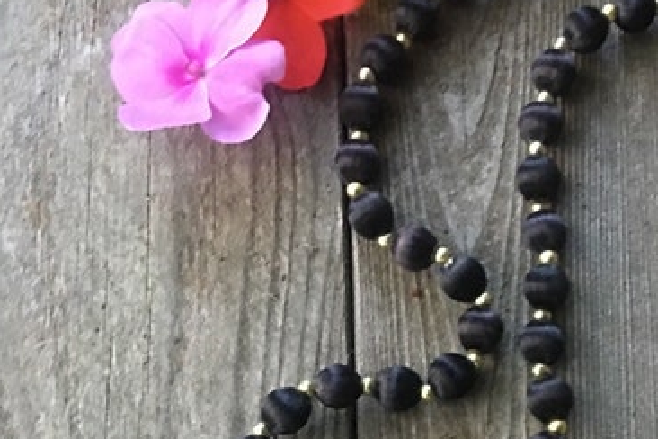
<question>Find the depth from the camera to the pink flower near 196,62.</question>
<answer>About 550 mm.</answer>
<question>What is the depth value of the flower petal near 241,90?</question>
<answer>Somewhere near 544 mm.</answer>
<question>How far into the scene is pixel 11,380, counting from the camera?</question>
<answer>Roughly 536 mm.</answer>
